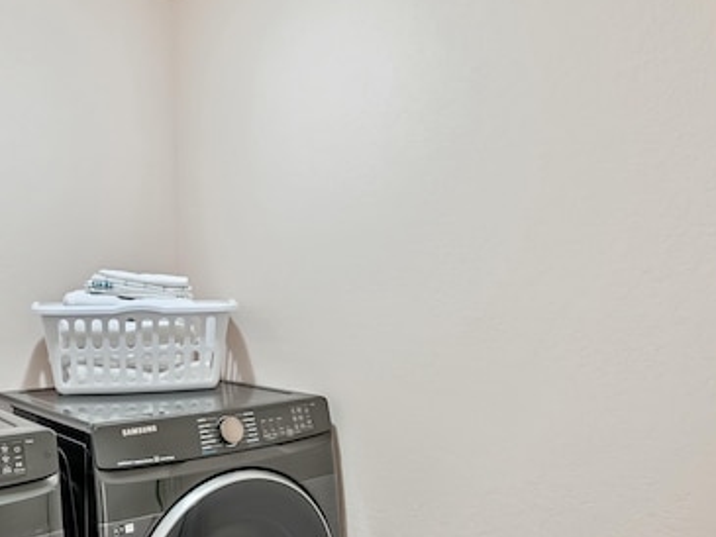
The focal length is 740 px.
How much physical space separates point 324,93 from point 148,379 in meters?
0.90

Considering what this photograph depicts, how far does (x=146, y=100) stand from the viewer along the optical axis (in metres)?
2.39

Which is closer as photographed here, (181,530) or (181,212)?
(181,530)

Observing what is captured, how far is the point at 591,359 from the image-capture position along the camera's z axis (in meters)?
1.41

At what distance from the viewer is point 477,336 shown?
159 cm

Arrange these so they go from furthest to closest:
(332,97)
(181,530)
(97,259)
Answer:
1. (97,259)
2. (332,97)
3. (181,530)

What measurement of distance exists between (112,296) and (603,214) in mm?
1229

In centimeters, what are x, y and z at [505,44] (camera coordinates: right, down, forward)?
(29, -45, 155)

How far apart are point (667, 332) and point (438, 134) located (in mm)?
635

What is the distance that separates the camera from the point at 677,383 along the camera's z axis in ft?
4.28

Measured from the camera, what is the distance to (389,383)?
1.76 m

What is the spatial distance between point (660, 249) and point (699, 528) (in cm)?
46

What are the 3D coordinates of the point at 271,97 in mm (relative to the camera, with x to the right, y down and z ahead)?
(-247, -483, 2084)

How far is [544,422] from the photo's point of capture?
1.48 m

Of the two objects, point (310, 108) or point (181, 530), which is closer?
point (181, 530)

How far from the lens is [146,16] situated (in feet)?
7.91

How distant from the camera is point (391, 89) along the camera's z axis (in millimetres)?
1765

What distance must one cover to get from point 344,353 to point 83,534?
0.75 meters

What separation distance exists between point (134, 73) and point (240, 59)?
0.42 meters

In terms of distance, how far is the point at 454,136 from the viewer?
1637 mm

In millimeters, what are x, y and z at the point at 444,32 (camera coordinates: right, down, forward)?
(181, -511, 1656)

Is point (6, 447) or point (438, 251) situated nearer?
point (6, 447)

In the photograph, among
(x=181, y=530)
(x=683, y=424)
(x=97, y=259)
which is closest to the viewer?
(x=683, y=424)
